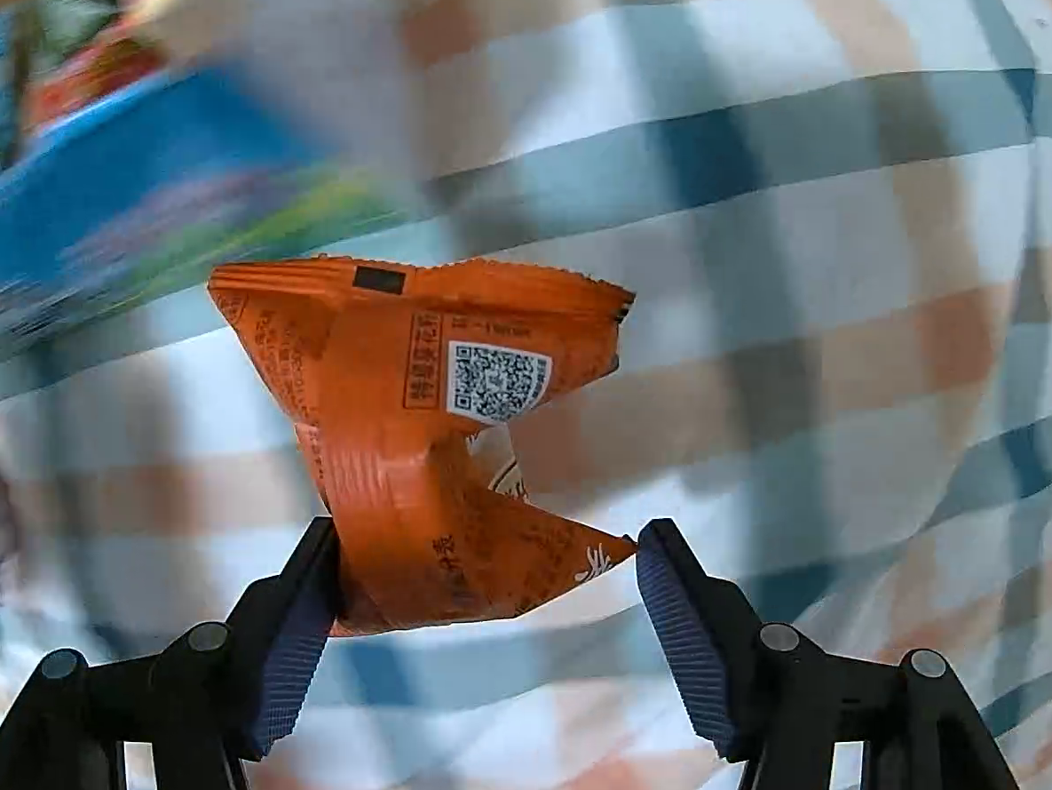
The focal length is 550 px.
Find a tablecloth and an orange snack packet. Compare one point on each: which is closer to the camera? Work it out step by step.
Tablecloth: pixel (806, 227), depth ~ 14.8 cm
Orange snack packet: pixel (426, 423), depth ~ 8.9 cm
Comparison: 8.9 < 14.8
Closer to the camera: orange snack packet
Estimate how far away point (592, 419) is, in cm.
16.8
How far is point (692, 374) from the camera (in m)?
0.16
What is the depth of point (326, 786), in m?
0.19
